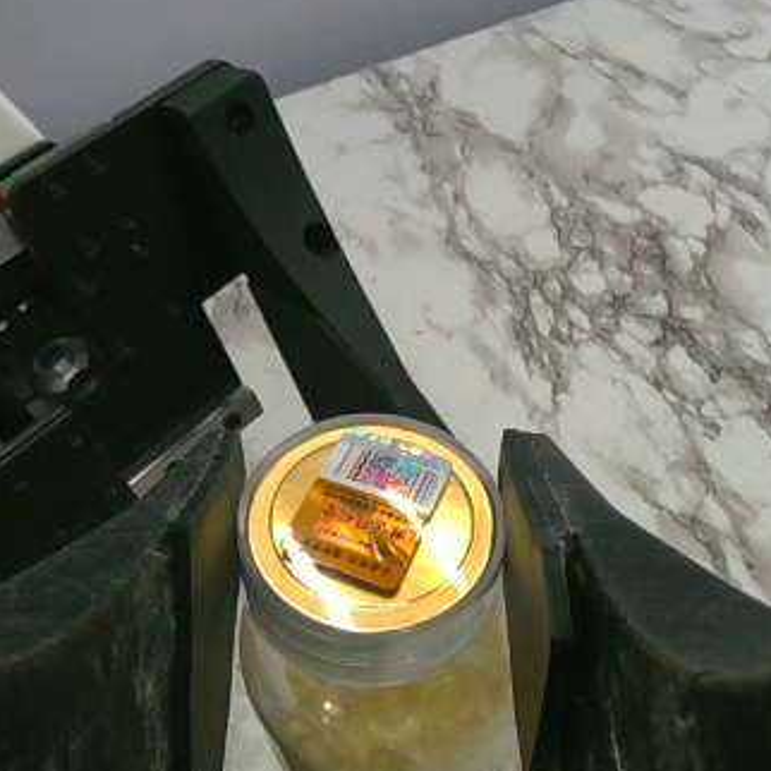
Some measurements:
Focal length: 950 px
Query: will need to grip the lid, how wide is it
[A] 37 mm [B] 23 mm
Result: [A]
